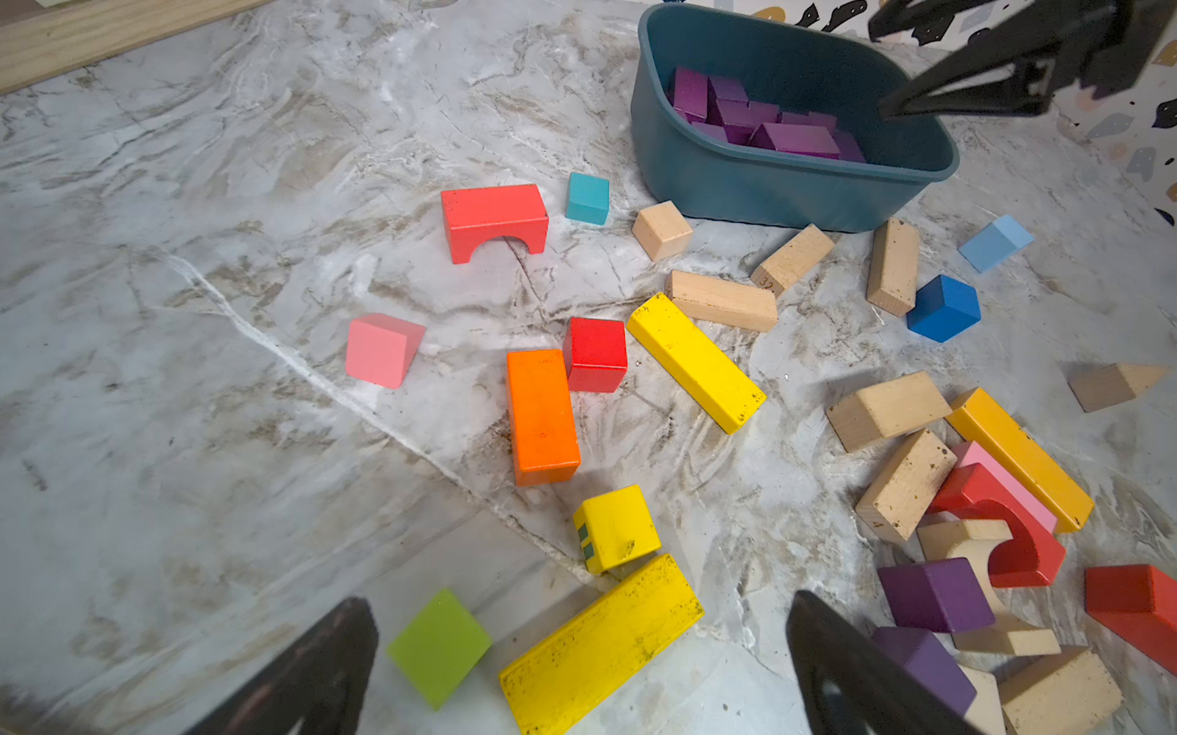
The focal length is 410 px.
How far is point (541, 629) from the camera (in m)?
0.181
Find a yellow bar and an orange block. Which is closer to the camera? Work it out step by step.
Yellow bar: pixel (695, 361), depth: about 23.9 cm
Orange block: pixel (542, 417), depth: about 19.1 cm
Compare the depths: 19.1 < 23.9
Closer to the camera: orange block
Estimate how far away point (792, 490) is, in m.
0.235
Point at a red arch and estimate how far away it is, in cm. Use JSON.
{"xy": [493, 220], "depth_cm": 23.3}
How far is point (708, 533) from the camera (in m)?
0.215
